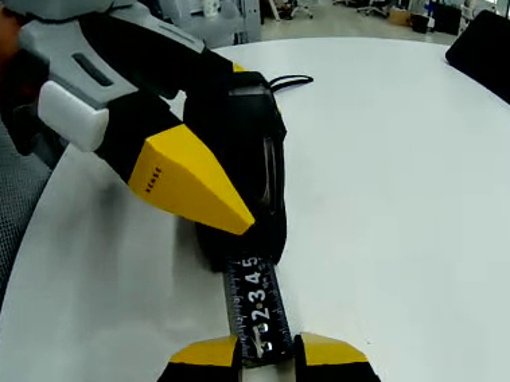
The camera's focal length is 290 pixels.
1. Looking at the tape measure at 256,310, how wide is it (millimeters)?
approx. 25 millimetres
